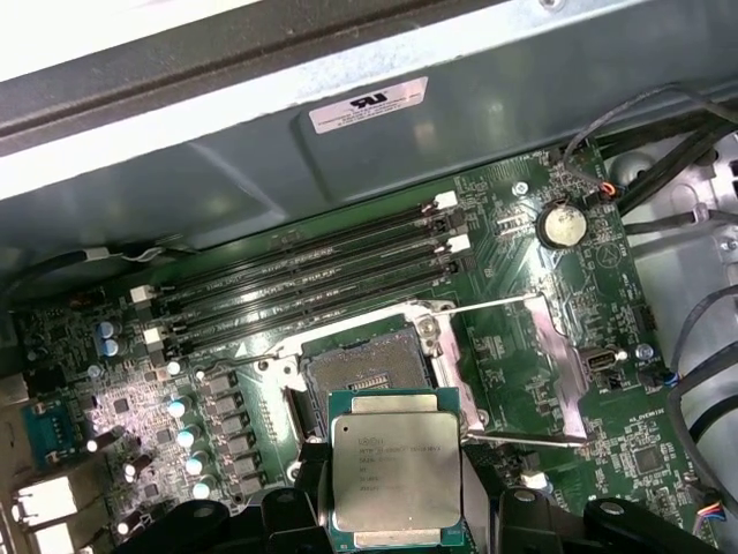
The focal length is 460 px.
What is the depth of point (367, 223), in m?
0.22
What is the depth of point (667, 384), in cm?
22.0
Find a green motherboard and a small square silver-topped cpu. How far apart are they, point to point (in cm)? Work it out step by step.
Green motherboard: pixel (462, 239), depth ≈ 20.8 cm
Small square silver-topped cpu: pixel (396, 461), depth ≈ 15.0 cm
Gap across the image ≈ 8.5 cm
Depth gap = 20.8 - 15.0 = 5.8 cm
Distance = sqrt(gap across the image^2 + depth gap^2) = sqrt(8.5^2 + 5.8^2) = 10.3 cm
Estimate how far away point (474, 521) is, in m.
0.12
